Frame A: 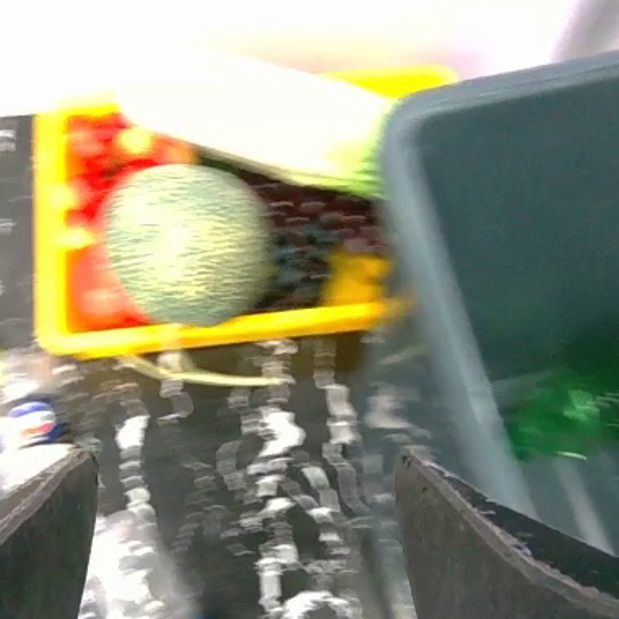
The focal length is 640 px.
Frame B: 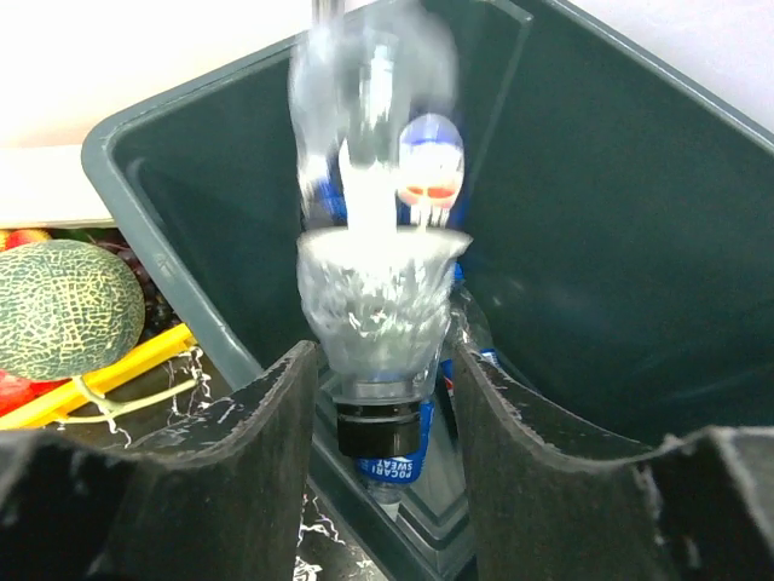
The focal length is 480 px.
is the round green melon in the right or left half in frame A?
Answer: Left
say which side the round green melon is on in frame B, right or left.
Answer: Left
